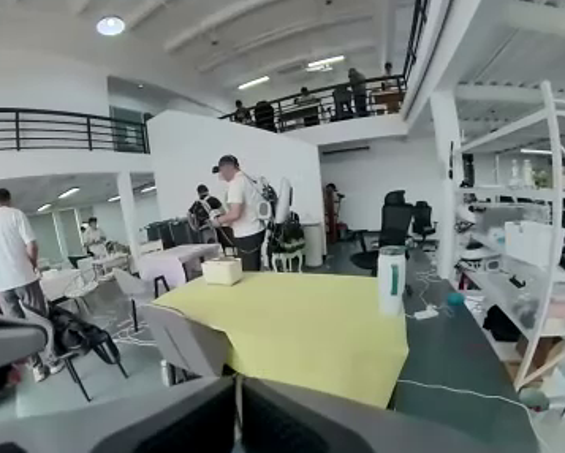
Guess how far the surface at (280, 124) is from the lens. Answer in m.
Estimated at 5.930 m.
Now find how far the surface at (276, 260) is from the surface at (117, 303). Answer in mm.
Straight line: 2595 mm.
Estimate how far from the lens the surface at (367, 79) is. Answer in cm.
Estimated at 486.8 cm.
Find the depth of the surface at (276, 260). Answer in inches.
Roughly 137.4 in.
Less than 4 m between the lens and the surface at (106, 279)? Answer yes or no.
Yes.
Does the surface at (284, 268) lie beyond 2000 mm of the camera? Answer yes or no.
Yes.
